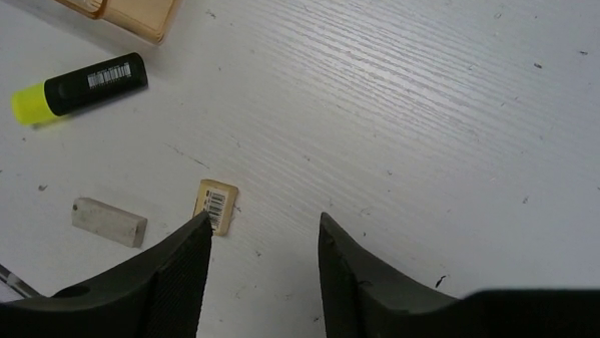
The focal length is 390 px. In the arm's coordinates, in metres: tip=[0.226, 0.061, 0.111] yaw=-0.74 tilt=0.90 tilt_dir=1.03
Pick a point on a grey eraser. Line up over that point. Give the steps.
Grey eraser: at (96, 217)
Spot straight below the gripper: (310, 201)
Offset right in the picture ≈ -0.151 m
Offset up in the picture ≈ -0.014 m
Picture right, in the arm's axes = (cos(yaw), sin(yaw)) = (cos(-0.74), sin(-0.74)) = (0.738, -0.674)
Picture up, in the arm's axes = (-sin(yaw), cos(yaw)) = (0.674, 0.738)
Move = offset right × picture right + offset up × picture up = -0.151 × (0.738, -0.674) + (-0.014) × (0.674, 0.738) = (-0.121, 0.091) m
Target = tip + move = (0.226, 0.061) + (-0.121, 0.091) = (0.105, 0.152) m
Length of the move = √((-0.121)² + 0.091²) = 0.151 m
Already lined up (within 0.02 m)? 0.151 ≥ 0.02, so no
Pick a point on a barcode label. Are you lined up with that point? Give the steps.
Barcode label: at (114, 73)
Spot straight below the gripper: (310, 201)
Offset right in the picture ≈ -0.133 m
Offset up in the picture ≈ 0.085 m
Picture right, in the arm's axes = (cos(yaw), sin(yaw)) = (cos(-0.74), sin(-0.74)) = (0.738, -0.674)
Picture up, in the arm's axes = (-sin(yaw), cos(yaw)) = (0.674, 0.738)
Move = offset right × picture right + offset up × picture up = -0.133 × (0.738, -0.674) + 0.085 × (0.674, 0.738) = (-0.041, 0.152) m
Target = tip + move = (0.226, 0.061) + (-0.041, 0.152) = (0.185, 0.213) m
Length of the move = √((-0.041)² + 0.152²) = 0.157 m
Lined up (within 0.02 m)? 0.157 ≥ 0.02, so no
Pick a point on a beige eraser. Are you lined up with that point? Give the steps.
Beige eraser: at (216, 197)
Spot straight below the gripper: (310, 201)
Offset right in the picture ≈ -0.058 m
Offset up in the picture ≈ 0.003 m
Picture right, in the arm's axes = (cos(yaw), sin(yaw)) = (cos(-0.74), sin(-0.74)) = (0.738, -0.674)
Picture up, in the arm's axes = (-sin(yaw), cos(yaw)) = (0.674, 0.738)
Move = offset right × picture right + offset up × picture up = -0.058 × (0.738, -0.674) + 0.003 × (0.674, 0.738) = (-0.041, 0.041) m
Target = tip + move = (0.226, 0.061) + (-0.041, 0.041) = (0.185, 0.102) m
Length of the move = √((-0.041)² + 0.041²) = 0.058 m
Lined up (within 0.02 m)? 0.058 ≥ 0.02, so no
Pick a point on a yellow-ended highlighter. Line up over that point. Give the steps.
Yellow-ended highlighter: at (72, 91)
Spot straight below the gripper: (310, 201)
Offset right in the picture ≈ -0.167 m
Offset up in the picture ≈ 0.074 m
Picture right, in the arm's axes = (cos(yaw), sin(yaw)) = (cos(-0.74), sin(-0.74)) = (0.738, -0.674)
Picture up, in the arm's axes = (-sin(yaw), cos(yaw)) = (0.674, 0.738)
Move = offset right × picture right + offset up × picture up = -0.167 × (0.738, -0.674) + 0.074 × (0.674, 0.738) = (-0.073, 0.167) m
Target = tip + move = (0.226, 0.061) + (-0.073, 0.167) = (0.153, 0.228) m
Length of the move = √((-0.073)² + 0.167²) = 0.182 m
Already lined up (within 0.02 m)? 0.182 ≥ 0.02, so no
